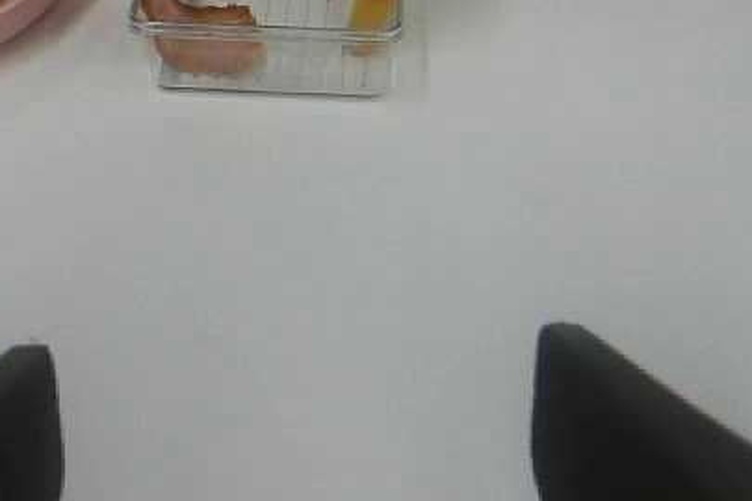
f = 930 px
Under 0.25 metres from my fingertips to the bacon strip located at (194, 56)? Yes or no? No.
